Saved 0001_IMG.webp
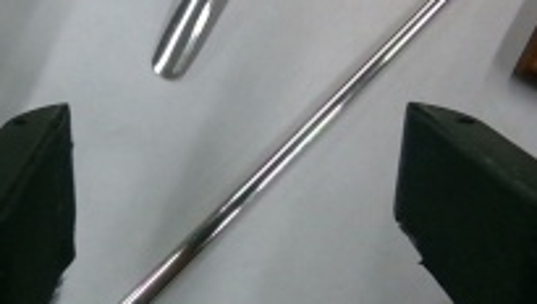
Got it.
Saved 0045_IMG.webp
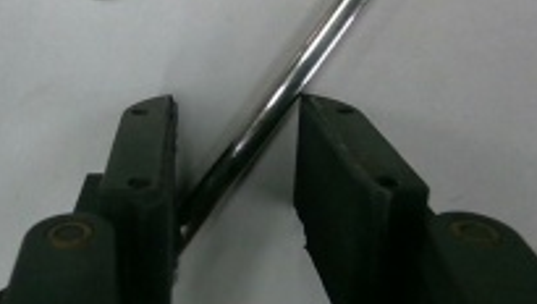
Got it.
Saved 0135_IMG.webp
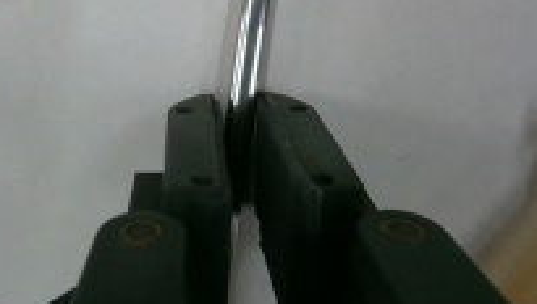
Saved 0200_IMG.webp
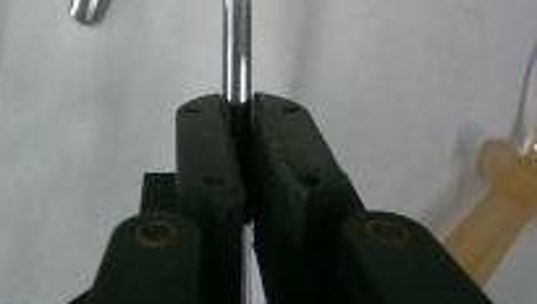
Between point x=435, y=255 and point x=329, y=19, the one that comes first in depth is point x=435, y=255.
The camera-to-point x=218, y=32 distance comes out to 15.9 centimetres.
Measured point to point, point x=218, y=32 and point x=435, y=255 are 10.5 centimetres apart.
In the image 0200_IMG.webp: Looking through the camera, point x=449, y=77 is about 16.1 centimetres away.
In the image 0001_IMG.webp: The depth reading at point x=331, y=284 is 16.4 centimetres.
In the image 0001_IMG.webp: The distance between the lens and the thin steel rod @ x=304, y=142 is 16.4 centimetres.
